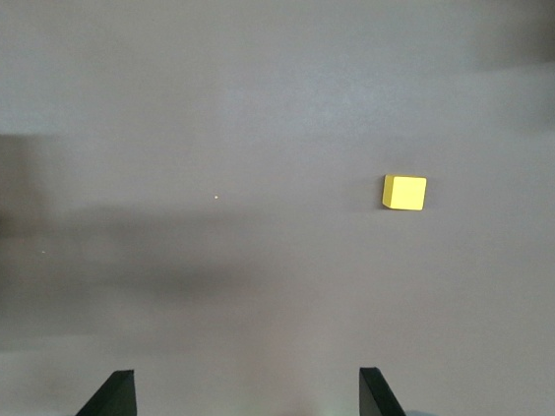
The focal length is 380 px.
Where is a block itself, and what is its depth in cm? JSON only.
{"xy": [404, 191], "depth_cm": 57.3}
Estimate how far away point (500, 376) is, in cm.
69.3
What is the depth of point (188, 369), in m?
0.700
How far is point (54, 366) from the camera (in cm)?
70.3
